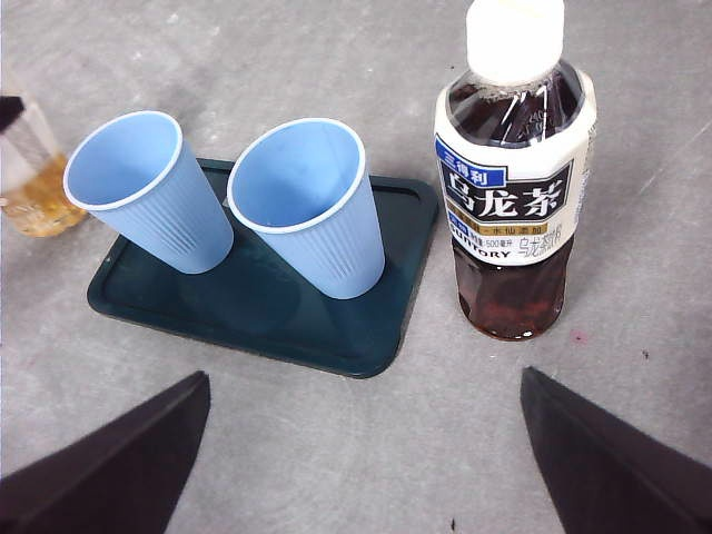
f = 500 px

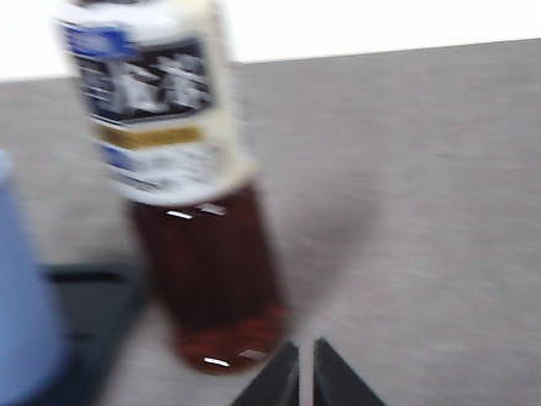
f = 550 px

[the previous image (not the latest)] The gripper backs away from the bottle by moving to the left.
